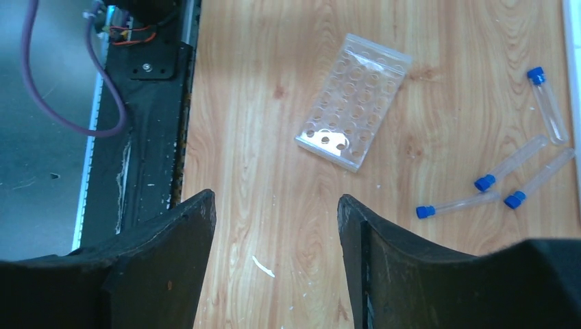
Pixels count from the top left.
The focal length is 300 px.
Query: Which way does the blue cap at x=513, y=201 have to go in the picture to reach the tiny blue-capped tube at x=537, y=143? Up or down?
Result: Up.
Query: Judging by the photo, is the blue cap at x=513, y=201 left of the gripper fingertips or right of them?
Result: Right.
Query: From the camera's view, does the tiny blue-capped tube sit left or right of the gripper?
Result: Right.
